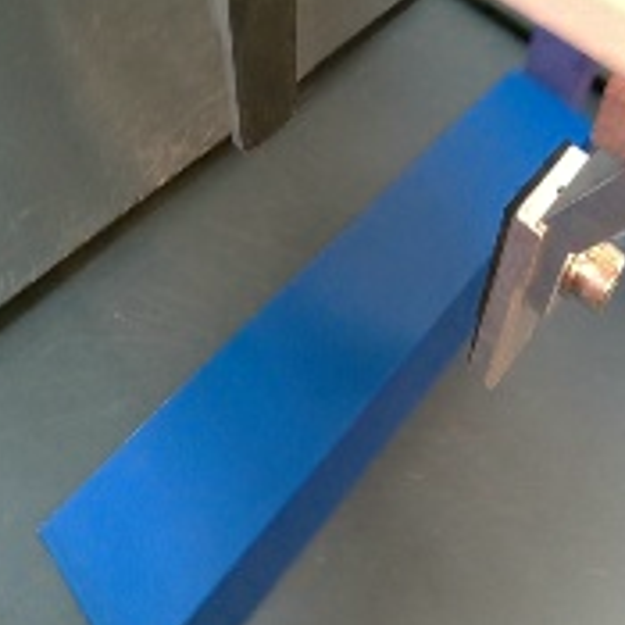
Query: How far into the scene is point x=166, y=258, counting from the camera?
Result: roughly 21.7 cm
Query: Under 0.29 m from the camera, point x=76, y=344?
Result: yes
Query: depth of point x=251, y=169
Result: roughly 24.1 cm
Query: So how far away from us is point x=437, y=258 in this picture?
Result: roughly 16.9 cm
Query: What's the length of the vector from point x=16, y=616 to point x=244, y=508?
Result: roughly 7.6 cm
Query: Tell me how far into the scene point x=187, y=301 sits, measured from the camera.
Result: roughly 20.7 cm
